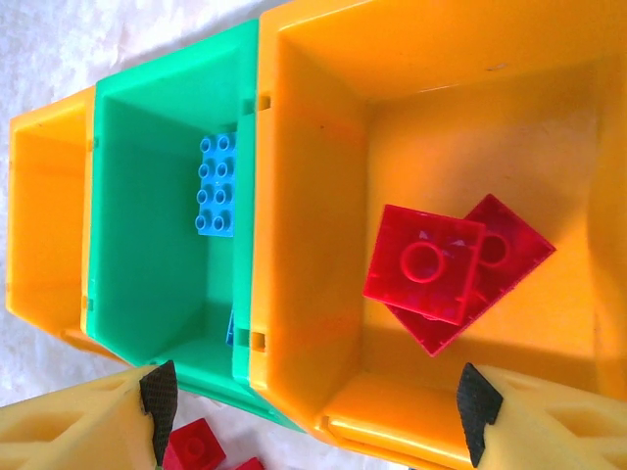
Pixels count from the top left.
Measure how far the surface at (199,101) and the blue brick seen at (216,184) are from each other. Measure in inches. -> 2.0 in
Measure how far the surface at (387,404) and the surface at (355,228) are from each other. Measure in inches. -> 3.2 in
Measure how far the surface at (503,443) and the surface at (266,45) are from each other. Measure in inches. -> 5.6 in
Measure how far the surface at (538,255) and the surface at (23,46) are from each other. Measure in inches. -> 23.4 in
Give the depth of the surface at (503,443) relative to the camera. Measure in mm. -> 74 mm
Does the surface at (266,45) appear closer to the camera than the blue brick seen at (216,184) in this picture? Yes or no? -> Yes
